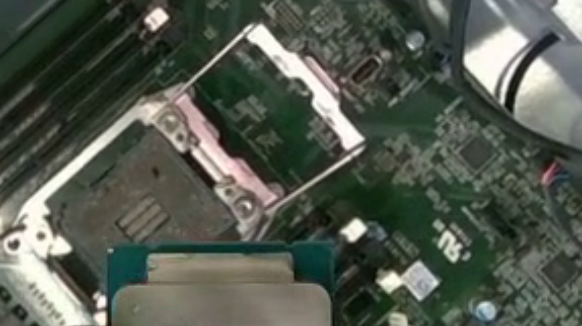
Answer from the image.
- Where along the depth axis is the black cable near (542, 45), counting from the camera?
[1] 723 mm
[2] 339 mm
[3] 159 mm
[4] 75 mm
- [2] 339 mm
